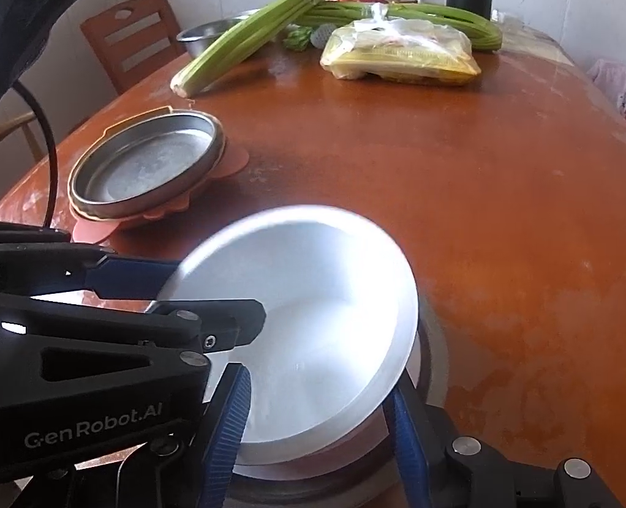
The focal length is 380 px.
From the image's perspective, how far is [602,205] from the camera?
0.906ft

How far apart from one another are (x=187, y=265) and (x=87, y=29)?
1.147 m

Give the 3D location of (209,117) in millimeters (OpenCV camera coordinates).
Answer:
(-95, -126, 324)

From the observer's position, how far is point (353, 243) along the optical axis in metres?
0.148

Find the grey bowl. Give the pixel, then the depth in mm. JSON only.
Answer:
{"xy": [424, 365], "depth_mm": 143}

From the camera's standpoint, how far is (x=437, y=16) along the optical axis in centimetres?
56.6

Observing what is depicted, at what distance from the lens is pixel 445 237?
0.259m

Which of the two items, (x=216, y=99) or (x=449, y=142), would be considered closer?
(x=449, y=142)

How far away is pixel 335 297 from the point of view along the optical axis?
167 mm

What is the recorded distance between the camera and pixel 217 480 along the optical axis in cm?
7.0

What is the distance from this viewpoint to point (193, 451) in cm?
7.1

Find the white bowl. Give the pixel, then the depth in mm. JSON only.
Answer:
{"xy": [326, 298], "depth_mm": 169}

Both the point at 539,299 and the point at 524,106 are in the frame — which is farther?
the point at 524,106

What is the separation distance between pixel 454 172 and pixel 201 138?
0.229m

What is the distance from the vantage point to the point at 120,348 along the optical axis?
0.074 metres

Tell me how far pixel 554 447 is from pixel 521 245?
15.0 cm

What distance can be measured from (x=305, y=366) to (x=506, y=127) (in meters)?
0.370

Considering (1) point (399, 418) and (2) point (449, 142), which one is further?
(2) point (449, 142)

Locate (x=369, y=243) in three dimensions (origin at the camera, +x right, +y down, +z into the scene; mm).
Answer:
(21, -4, 140)
